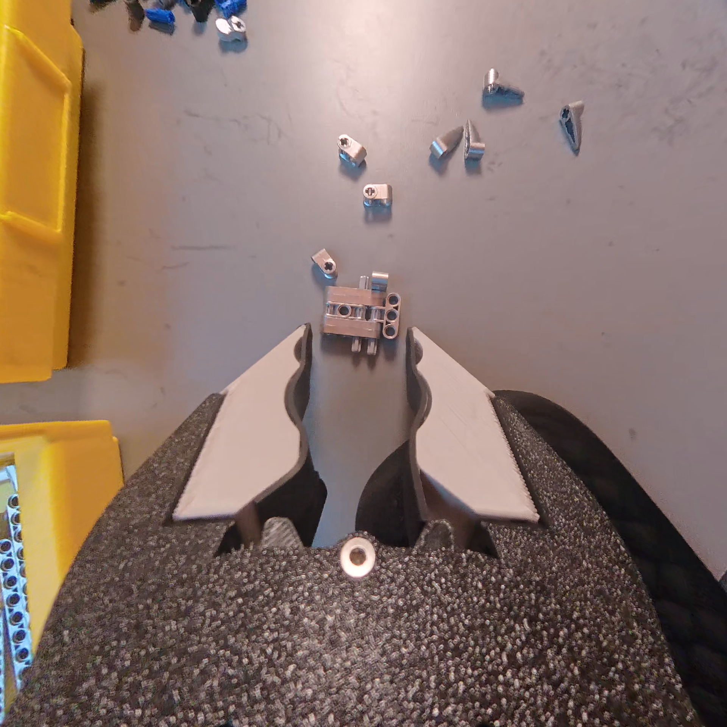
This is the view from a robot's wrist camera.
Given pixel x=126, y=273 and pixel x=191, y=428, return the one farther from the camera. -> pixel x=126, y=273
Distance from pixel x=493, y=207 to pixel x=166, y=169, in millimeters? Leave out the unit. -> 181
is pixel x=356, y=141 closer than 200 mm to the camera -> Yes.
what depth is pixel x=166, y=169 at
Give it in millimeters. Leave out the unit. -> 169
